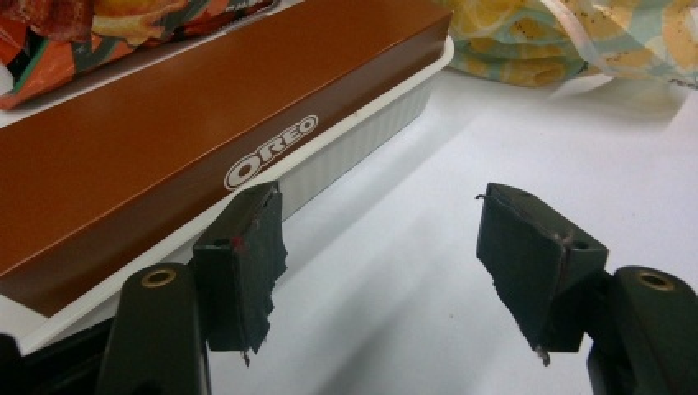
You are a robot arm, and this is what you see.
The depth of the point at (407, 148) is 19 cm.
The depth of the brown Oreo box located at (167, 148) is 10 cm.
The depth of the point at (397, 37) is 14 cm.
